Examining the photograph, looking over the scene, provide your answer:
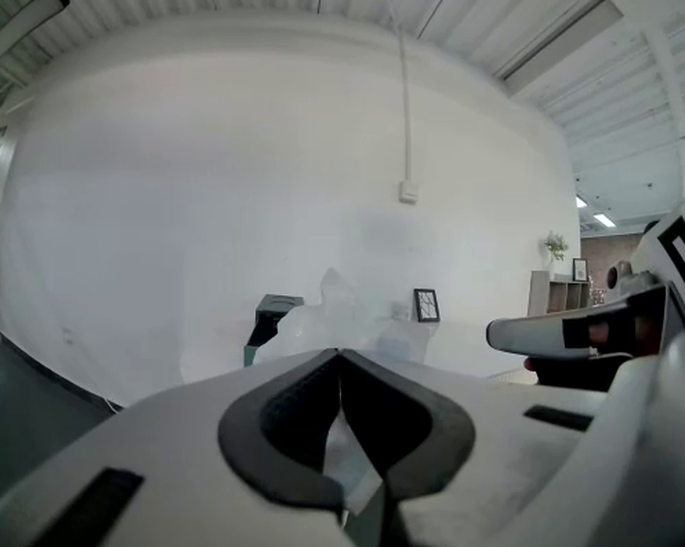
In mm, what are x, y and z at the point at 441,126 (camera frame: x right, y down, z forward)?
(561, -810, 935)

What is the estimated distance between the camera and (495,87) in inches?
41.03

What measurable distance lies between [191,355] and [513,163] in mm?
1883

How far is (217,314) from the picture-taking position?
0.764m

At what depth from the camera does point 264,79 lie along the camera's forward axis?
727 millimetres

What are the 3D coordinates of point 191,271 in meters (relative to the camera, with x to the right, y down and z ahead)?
(-0.606, 0.004, 0.731)

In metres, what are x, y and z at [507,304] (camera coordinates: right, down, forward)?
(1.002, 0.211, 1.091)

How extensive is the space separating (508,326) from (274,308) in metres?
0.589

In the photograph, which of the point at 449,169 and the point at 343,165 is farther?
the point at 449,169

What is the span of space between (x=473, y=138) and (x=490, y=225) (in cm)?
54.4

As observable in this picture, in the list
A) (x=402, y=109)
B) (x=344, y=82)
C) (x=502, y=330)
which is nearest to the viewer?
(x=502, y=330)

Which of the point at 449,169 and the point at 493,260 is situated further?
the point at 493,260

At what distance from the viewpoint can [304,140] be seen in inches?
31.24

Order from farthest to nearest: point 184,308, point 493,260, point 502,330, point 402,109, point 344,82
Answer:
point 493,260
point 402,109
point 344,82
point 184,308
point 502,330

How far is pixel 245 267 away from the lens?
779 millimetres

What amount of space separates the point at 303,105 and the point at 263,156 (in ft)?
1.072

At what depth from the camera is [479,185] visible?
3.294 ft

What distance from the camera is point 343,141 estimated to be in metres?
0.829

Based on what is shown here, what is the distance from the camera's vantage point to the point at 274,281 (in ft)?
2.648

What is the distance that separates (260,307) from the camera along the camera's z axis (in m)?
0.607

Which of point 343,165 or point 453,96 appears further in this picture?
point 453,96

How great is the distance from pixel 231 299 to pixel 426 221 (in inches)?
36.37

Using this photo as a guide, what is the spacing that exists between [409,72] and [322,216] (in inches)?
42.09
